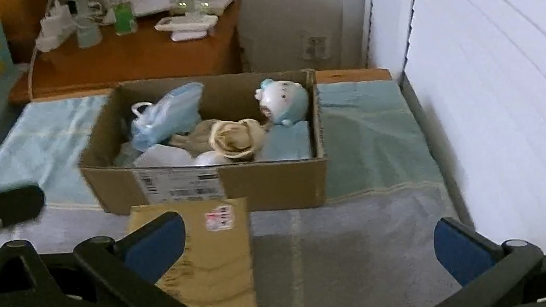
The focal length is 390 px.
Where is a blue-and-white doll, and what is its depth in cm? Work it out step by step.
Pixel: (283, 101)
Edges: (257, 100), (308, 105)
Span in the image = √((308 - 257)² + (105 - 100)²) = 51 px
True span ≈ 5.2 cm
Distance = focal length · true span / span in the image = 390 · 5.2 / 51 = 39.8 cm
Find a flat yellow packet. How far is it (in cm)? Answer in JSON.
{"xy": [215, 256], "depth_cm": 25.1}
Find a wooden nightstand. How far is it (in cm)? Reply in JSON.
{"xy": [142, 57], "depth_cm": 70.9}
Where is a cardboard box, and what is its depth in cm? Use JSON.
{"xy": [273, 183], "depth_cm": 32.6}
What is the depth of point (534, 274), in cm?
7.5
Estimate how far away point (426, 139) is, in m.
0.479
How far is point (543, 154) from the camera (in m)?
0.234
